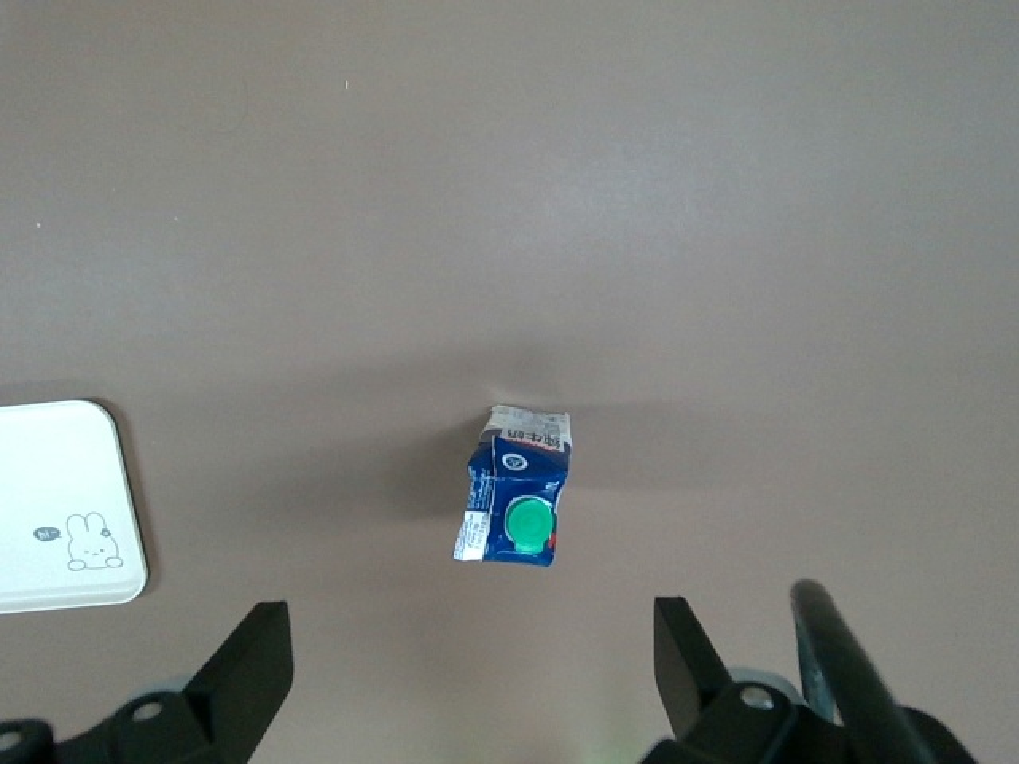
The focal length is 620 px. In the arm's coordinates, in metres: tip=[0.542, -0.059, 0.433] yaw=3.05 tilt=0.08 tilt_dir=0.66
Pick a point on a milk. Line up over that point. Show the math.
Milk: pixel (518, 510)
Spot straight below the gripper: (524, 368)
Gap right in the picture ~ 0.002 m
Gap up in the picture ~ -0.065 m
Picture right, in the arm's axes = (cos(yaw), sin(yaw)) = (cos(3.05), sin(3.05)) = (-0.996, 0.091)
Picture up, in the arm's axes = (-sin(yaw), cos(yaw)) = (-0.091, -0.996)
Move = gap right * picture right + gap up * picture up = 0.002 * (-0.996, 0.091) + (-0.065) * (-0.091, -0.996) = (0.004, 0.065) m
Goal = tip + move = (0.542, -0.059) + (0.004, 0.065) = (0.546, 0.006) m
Distance to move = sqrt(0.004**2 + 0.065**2) = 0.065 m
Lined up to begin with (within 0.02 m)? 0.065 >= 0.02, so no
